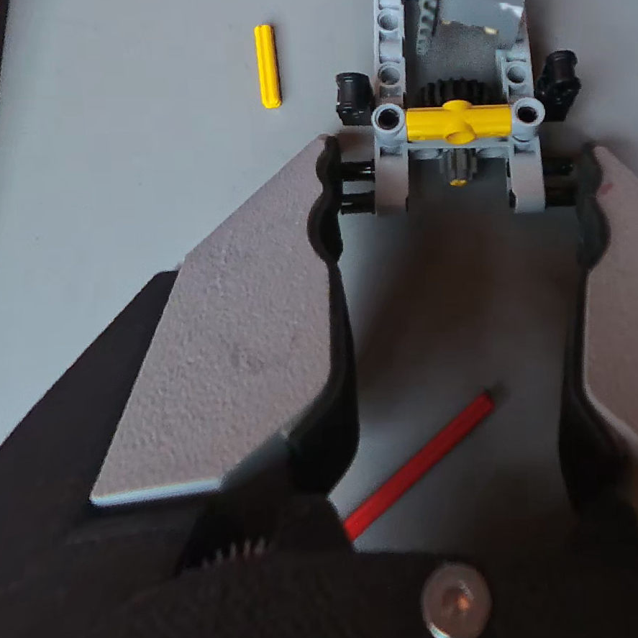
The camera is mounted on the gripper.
Does pixel <186, 282> lie farther from the camera than pixel <539, 506>? (Y/N)
Answer:
N
Give the depth of pixel <80, 196> relative to the camera. Report lengths in centimeters.
Answer:
16.4cm
Depth estimate for pixel <354, 629>, please. Report lengths in centimeters.
Answer:
5.5cm
What's the distance from my viewpoint to pixel <637, 105>? Report lengths in centimeters.
Answer:
13.4cm
Checking: how far is pixel <354, 629> from pixel <186, 282>? Report lengths in centimeters.
Answer:
5.8cm
